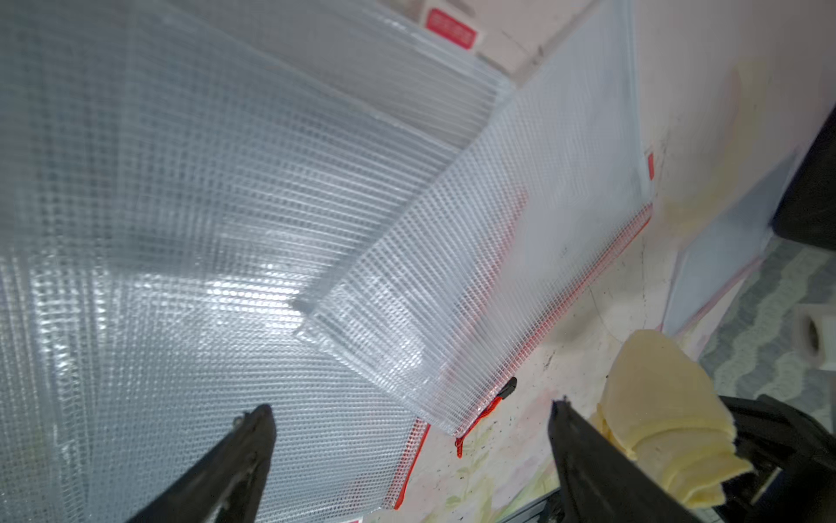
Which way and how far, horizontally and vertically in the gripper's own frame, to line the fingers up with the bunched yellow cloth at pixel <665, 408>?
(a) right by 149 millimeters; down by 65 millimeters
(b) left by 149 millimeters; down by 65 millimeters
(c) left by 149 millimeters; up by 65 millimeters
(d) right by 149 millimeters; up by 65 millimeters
(a) right by 149 millimeters; down by 65 millimeters
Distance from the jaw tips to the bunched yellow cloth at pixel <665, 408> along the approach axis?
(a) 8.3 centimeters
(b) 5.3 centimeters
(b) 5.3 centimeters
